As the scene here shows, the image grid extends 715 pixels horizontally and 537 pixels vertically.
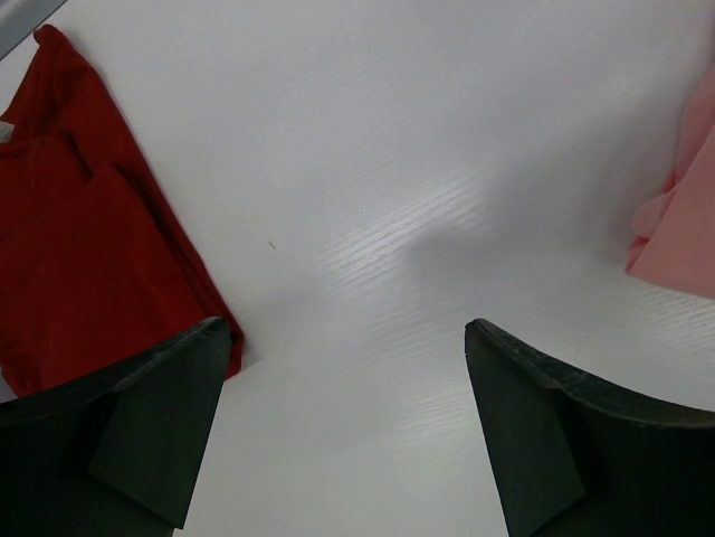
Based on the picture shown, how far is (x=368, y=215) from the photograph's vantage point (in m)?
0.296

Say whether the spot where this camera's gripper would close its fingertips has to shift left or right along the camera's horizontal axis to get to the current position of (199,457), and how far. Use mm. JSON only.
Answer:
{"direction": "left", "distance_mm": 42}

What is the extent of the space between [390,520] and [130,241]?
28.6cm

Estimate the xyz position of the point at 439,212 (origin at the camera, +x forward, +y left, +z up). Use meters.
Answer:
(0.282, -0.051, 0.040)

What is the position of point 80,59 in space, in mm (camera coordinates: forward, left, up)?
(336, 217, 167)

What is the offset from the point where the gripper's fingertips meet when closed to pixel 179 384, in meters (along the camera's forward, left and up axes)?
(-0.036, 0.041, -0.012)

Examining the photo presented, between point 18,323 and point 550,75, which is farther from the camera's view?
point 18,323

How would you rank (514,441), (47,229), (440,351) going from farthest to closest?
(47,229), (440,351), (514,441)

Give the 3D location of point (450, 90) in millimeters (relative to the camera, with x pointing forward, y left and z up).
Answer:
(269, -56, 114)

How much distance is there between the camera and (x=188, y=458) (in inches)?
4.68

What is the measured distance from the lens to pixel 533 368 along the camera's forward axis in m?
0.095

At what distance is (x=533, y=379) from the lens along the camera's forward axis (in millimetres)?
91

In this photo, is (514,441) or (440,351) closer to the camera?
(514,441)

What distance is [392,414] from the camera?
1.024 feet

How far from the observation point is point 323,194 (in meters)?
0.304

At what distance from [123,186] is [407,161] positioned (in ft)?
0.682

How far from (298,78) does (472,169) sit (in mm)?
133

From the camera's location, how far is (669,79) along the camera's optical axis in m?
0.235

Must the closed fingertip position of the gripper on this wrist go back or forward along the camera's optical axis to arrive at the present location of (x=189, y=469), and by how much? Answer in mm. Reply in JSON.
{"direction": "back", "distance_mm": 29}

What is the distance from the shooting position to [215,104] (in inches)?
12.51

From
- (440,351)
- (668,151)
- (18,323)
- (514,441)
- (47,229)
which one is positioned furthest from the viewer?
(18,323)

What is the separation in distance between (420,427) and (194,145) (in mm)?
265

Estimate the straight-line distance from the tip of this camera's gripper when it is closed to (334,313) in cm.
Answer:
16.5

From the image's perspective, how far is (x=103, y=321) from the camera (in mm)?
336

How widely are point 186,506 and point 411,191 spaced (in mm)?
219

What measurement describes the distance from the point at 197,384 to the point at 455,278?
0.642ft

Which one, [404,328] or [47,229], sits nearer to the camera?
[404,328]
